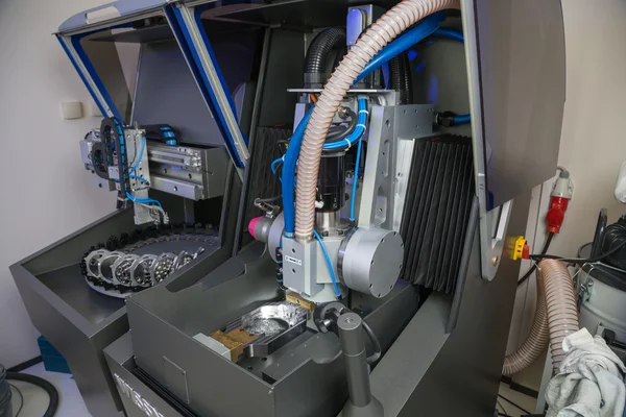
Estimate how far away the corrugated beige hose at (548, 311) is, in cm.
124.6
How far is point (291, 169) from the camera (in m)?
0.852
